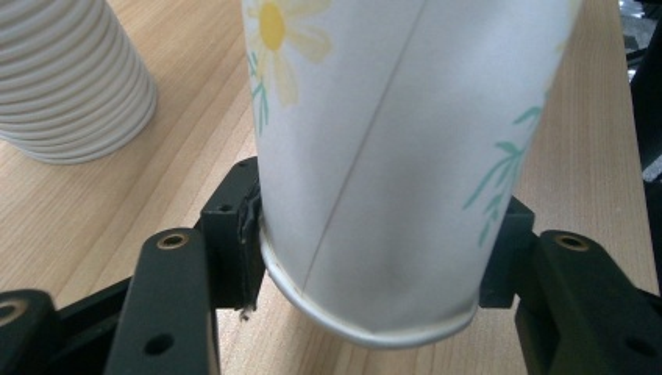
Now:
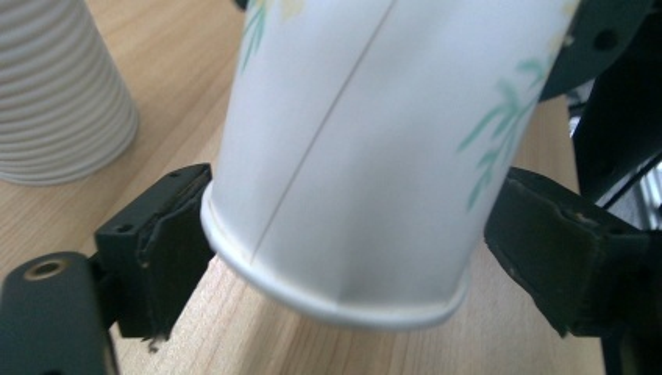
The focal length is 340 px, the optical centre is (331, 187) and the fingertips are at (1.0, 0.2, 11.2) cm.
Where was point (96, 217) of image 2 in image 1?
[121, 193]
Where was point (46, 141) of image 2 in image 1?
[68, 119]
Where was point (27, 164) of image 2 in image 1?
[53, 143]
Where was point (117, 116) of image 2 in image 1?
[136, 91]
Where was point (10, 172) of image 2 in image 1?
[38, 152]
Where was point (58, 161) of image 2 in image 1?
[82, 139]
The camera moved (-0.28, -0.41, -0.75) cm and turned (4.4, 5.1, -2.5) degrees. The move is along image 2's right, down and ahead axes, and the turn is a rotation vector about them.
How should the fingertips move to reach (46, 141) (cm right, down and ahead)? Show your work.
Match in image 1: (68, 119)
Lens distortion: small
Corrected for the turn = (68, 119) rotated by (-4.4, -5.1, 2.5) degrees = (23, 129)
Disparity in x = 23 − 46 = -23 px
Pixels from centre = 23 − 331 = -308 px
Depth = (focal length × move right − pixels from centre × move ahead) ÷ disparity = (340 × (-0.28) − (-308) × (-0.75)) ÷ (-23) = (-95.2 − 231) ÷ (-23) = -326.2 ÷ (-23) = 14.2 cm
Right of the camera = (x − centre x) × depth ÷ focal length = (46 − 331) × 14.2 ÷ 340 = -11.9 cm
Down from the camera = (y − centre y) × depth ÷ focal length = (141 − 187) × 14.2 ÷ 340 = -1.9 cm
From the fingertips = (right, down, depth) − fingertips = (-11.9, -1.9, 14.2) − (1.0, 0.2, 11.2) = (-12.9, -2.1, 3.0) cm
Between the fingers? no
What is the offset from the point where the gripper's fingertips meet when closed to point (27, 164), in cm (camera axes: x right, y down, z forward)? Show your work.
Match in image 1: (53, 143)
Lens distortion: small
Corrected for the turn = (53, 143) rotated by (-4.4, -5.1, 2.5) degrees = (3, 153)
Disparity in x = 3 − 27 = -24 px
Pixels from centre = 3 − 331 = -328 px
Depth = (focal length × move right − pixels from centre × move ahead) ÷ disparity = (340 × (-0.28) − (-328) × (-0.75)) ÷ (-24) = (-95.2 − 246) ÷ (-24) = -341.2 ÷ (-24) = 14.2 cm
Right of the camera = (x − centre x) × depth ÷ focal length = (27 − 331) × 14.2 ÷ 340 = -12.7 cm
Down from the camera = (y − centre y) × depth ÷ focal length = (164 − 187) × 14.2 ÷ 340 = -1.0 cm
From the fingertips = (right, down, depth) − fingertips = (-12.7, -1.0, 14.2) − (1.0, 0.2, 11.2) = (-13.7, -1.2, 3.0) cm
Between the fingers? no
